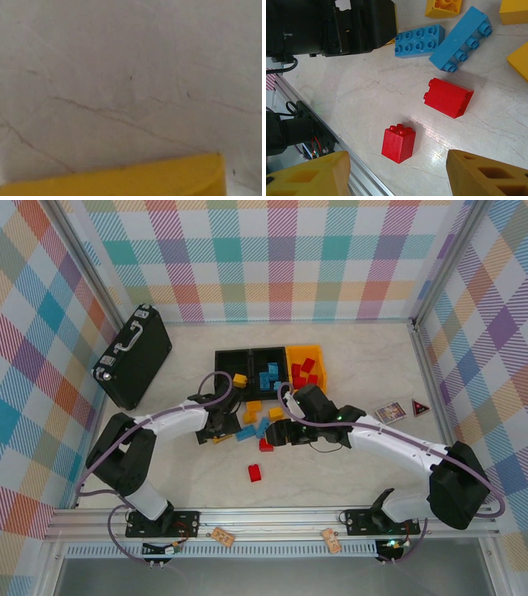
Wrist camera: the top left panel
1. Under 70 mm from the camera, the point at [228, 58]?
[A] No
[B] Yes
A
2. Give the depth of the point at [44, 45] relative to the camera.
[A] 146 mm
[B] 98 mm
B
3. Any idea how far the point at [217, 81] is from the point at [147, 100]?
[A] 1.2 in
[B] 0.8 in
B
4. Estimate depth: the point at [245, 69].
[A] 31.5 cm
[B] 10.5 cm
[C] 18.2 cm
B
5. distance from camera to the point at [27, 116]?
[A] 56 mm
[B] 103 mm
B
